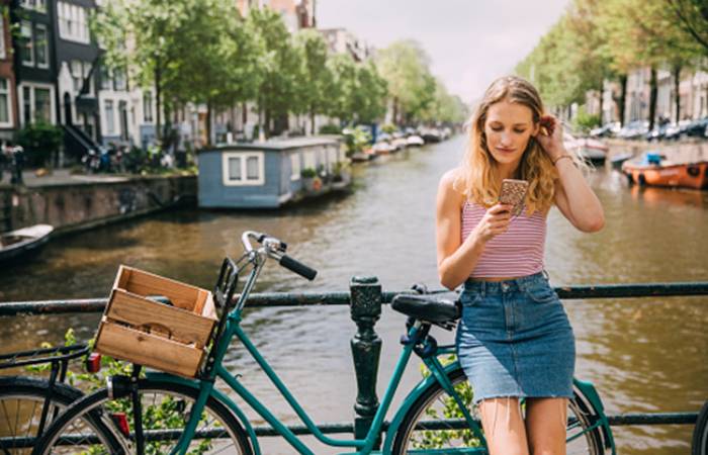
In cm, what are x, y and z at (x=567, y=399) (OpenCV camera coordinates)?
(73, 59, 282)

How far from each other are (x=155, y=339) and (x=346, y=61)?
247 feet

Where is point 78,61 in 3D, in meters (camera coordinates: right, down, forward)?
(-13.20, -7.97, 39.75)

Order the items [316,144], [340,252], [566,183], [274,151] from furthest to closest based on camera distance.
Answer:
[316,144] → [274,151] → [340,252] → [566,183]

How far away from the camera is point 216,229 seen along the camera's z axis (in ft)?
86.5

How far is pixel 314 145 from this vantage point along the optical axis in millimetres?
38438

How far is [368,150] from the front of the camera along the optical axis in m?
66.1

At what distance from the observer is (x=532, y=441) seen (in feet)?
8.95

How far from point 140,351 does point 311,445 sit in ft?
22.6

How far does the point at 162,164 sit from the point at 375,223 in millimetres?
10421

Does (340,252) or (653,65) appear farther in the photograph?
(653,65)

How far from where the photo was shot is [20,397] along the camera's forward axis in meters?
2.92

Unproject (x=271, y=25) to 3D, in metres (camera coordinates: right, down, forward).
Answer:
(-5.40, -13.22, 54.38)

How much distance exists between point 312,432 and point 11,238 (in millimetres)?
18026

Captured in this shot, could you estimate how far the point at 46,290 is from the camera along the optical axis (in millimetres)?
17312

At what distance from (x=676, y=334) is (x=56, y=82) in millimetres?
31000

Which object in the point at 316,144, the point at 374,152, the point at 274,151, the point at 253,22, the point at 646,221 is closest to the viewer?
the point at 646,221

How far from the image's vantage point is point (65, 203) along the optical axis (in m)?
23.9

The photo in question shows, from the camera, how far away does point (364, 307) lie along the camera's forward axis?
313 cm

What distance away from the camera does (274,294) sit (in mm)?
3293

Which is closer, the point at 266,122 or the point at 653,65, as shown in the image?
the point at 653,65

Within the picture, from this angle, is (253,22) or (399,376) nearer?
(399,376)

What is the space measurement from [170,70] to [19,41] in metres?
5.95
